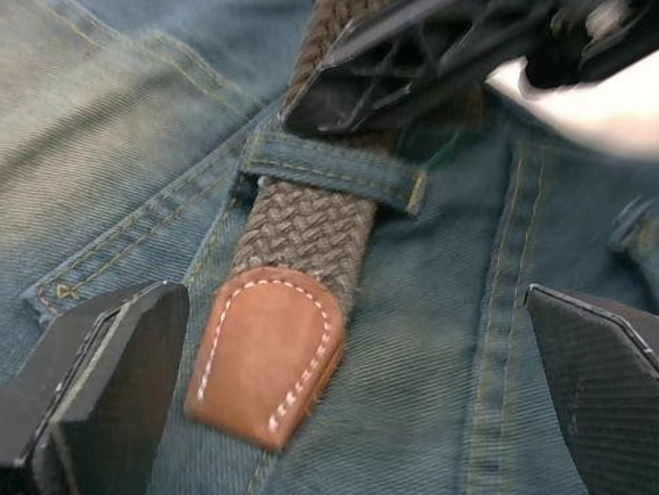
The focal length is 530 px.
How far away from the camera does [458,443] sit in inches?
4.99

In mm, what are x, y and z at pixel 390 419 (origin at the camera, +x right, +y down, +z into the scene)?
(15, 44, 130)

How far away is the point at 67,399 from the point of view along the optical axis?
60mm

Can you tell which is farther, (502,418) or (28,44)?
(28,44)

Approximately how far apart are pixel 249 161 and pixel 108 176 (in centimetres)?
4.3

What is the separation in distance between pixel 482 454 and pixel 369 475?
0.094ft

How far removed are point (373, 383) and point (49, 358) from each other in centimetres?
8.7

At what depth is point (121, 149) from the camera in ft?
0.55

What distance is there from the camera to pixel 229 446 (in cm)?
11.8

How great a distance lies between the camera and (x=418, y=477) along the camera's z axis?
12.1 cm

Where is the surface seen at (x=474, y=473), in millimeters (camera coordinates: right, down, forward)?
(35, 54, 122)

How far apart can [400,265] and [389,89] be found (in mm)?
51

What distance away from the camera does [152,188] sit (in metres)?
0.16

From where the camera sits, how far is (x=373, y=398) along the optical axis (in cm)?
13.3

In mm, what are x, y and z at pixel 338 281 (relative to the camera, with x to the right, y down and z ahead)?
(2, 9, 136)

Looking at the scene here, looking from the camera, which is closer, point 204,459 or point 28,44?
point 204,459

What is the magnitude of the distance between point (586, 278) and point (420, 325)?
61 millimetres

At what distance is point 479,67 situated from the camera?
0.14 m

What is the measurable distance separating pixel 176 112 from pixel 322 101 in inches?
2.43

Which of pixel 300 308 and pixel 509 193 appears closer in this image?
pixel 300 308

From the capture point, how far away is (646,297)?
16.4 centimetres
